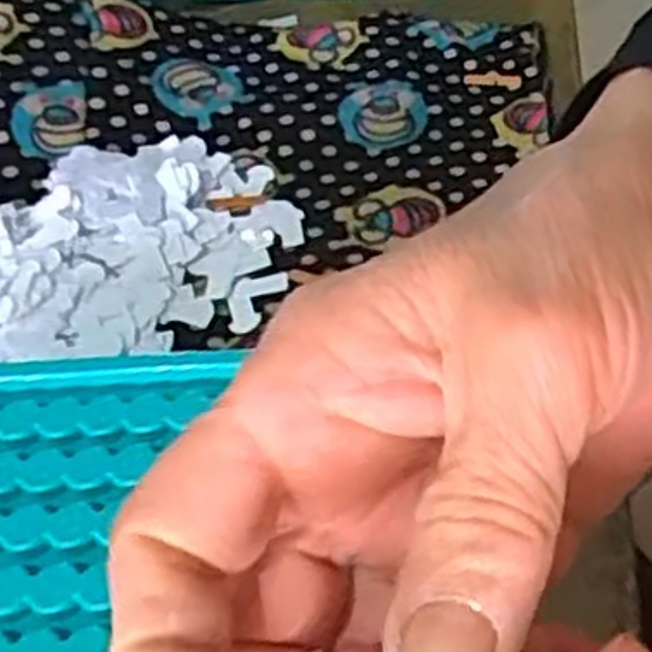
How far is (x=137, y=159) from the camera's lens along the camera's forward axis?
394 millimetres

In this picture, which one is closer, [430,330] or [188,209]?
[430,330]

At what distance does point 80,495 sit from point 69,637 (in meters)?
0.036

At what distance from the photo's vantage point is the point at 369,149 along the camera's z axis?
0.387 m

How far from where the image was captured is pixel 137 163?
1.287 ft

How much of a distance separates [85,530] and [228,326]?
81 millimetres

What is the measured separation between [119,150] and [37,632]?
7.20 inches

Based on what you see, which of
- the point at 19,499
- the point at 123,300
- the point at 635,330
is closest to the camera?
the point at 635,330

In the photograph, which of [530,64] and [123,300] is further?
[530,64]

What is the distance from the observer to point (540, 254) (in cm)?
17.8

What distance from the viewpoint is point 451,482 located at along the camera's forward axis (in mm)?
177

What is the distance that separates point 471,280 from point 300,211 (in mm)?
201

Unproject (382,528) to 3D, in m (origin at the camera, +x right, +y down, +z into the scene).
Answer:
(0.011, 0.036, 0.207)

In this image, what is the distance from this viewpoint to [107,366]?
31.9 centimetres

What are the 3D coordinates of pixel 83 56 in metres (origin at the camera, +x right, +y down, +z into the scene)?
(-0.089, -0.100, 0.414)

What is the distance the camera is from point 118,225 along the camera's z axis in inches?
14.64

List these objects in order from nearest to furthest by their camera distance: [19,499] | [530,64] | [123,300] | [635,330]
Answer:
[635,330]
[19,499]
[123,300]
[530,64]

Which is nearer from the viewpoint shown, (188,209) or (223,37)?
(188,209)

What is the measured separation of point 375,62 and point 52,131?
118mm

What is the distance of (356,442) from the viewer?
0.190m

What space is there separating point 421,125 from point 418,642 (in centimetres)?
25.0

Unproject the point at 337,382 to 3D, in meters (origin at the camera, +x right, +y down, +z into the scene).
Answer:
(0.002, 0.009, 0.184)

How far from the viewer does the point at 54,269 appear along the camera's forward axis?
0.361m
